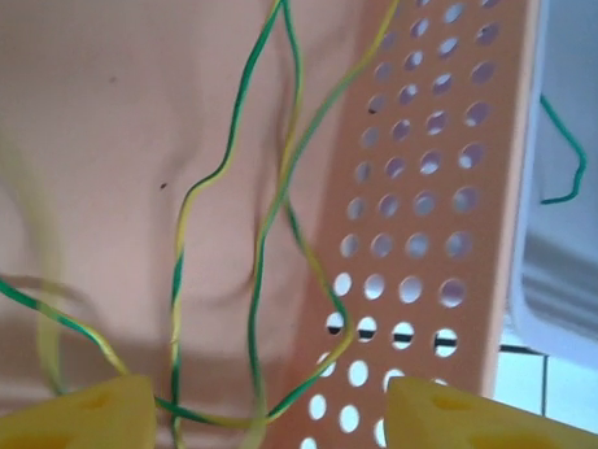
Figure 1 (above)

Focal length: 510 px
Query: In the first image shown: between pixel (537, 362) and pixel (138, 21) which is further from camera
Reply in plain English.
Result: Between pixel (537, 362) and pixel (138, 21), the one lying at greater depth is pixel (537, 362).
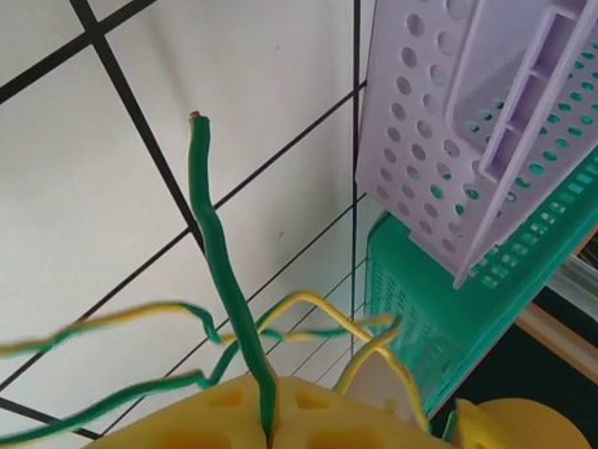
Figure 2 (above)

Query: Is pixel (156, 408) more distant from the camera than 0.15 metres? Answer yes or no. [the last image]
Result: Yes.
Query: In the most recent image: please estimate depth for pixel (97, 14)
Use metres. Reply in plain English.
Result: Pixel (97, 14) lies at roughly 0.124 metres from the camera.
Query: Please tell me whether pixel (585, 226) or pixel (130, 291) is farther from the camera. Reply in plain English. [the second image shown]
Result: Of pixel (585, 226) and pixel (130, 291), the more remote from the camera is pixel (585, 226).
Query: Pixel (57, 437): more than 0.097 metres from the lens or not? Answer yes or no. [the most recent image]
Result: Yes.
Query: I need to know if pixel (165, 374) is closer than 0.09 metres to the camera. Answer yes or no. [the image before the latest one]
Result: No.
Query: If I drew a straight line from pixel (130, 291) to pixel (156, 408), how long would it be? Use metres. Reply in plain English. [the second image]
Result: The distance of pixel (130, 291) from pixel (156, 408) is about 0.122 metres.
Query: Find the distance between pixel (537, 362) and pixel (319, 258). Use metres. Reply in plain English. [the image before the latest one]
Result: The segment joining pixel (537, 362) and pixel (319, 258) has a length of 0.179 metres.
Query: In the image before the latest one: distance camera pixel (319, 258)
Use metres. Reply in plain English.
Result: From where the picture was taken, pixel (319, 258) is about 0.207 metres away.
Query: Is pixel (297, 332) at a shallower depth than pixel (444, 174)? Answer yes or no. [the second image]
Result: No.
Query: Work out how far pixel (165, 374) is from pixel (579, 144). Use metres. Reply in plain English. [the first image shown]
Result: From pixel (165, 374) to pixel (579, 144) it is 0.305 metres.
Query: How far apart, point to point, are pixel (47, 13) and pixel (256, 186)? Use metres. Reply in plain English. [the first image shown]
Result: The distance of pixel (47, 13) from pixel (256, 186) is about 0.092 metres.
